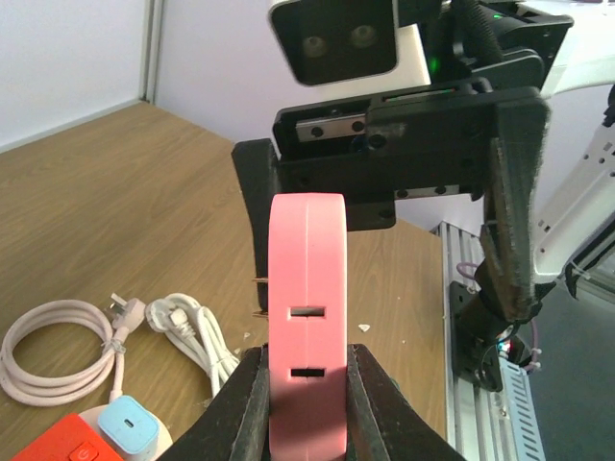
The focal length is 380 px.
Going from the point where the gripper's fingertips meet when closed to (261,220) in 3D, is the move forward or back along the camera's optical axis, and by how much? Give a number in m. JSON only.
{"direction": "forward", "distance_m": 0.056}

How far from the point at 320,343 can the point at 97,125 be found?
0.752m

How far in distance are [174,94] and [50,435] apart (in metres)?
0.775

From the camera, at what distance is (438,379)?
493 mm

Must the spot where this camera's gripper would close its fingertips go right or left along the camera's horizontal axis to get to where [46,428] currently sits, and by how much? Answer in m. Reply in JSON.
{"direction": "left", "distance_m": 0.218}

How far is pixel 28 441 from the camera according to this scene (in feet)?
0.991

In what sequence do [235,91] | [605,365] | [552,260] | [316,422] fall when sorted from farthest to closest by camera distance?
[235,91] > [605,365] > [552,260] > [316,422]

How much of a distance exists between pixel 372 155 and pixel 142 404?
0.322 m

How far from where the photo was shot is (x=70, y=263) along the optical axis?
44.2 centimetres

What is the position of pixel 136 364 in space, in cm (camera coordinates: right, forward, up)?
(-17.1, 37.8, -13.1)

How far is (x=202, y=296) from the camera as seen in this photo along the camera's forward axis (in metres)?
0.470

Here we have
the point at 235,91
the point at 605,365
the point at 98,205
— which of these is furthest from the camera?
the point at 235,91

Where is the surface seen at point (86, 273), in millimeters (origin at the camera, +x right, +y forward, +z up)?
(-258, 438, -45)

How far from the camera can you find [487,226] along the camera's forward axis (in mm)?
170

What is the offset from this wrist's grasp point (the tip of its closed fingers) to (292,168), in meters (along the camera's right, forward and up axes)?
(-0.008, 0.095, 0.067)

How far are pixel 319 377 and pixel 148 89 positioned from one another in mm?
926

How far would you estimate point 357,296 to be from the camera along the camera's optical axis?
1.856ft

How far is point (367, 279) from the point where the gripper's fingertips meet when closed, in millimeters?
521

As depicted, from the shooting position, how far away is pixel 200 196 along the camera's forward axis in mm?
625

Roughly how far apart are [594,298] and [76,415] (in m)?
0.954

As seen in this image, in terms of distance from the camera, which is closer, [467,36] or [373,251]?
[467,36]

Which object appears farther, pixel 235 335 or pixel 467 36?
pixel 235 335

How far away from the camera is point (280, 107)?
79.7 cm

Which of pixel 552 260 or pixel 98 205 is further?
pixel 98 205

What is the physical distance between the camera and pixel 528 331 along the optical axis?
2.084 feet

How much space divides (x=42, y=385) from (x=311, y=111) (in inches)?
12.98

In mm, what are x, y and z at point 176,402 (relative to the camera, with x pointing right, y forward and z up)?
(-125, 362, -163)
